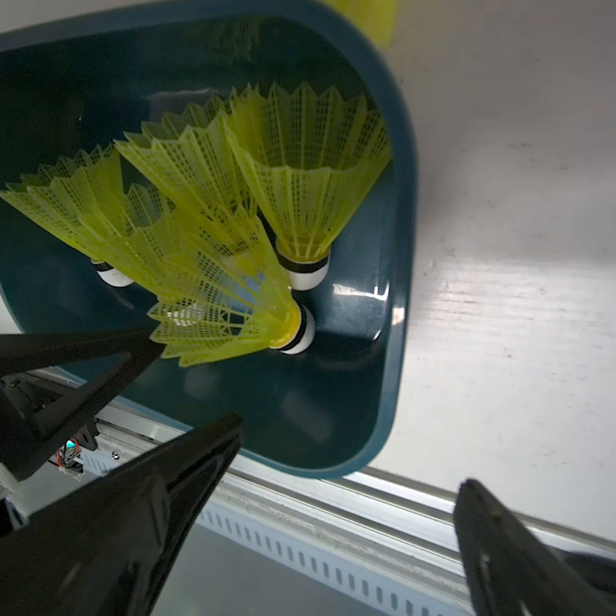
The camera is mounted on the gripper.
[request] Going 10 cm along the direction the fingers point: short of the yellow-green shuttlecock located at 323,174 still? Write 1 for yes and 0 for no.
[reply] 0
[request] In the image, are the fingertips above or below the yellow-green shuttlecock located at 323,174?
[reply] below
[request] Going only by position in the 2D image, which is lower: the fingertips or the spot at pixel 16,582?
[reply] the spot at pixel 16,582
